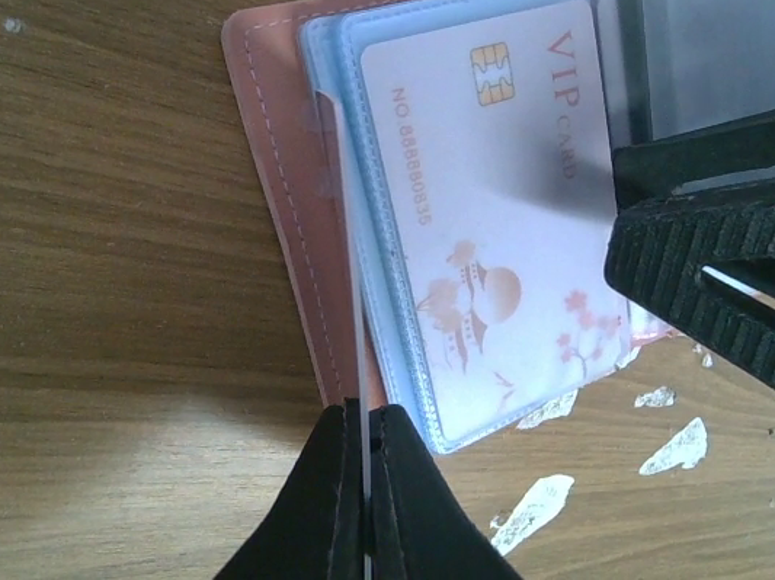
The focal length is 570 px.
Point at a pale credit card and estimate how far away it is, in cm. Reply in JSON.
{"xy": [489, 118], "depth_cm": 11.5}
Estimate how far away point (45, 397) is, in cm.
9.8
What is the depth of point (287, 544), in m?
0.055
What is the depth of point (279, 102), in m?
0.105
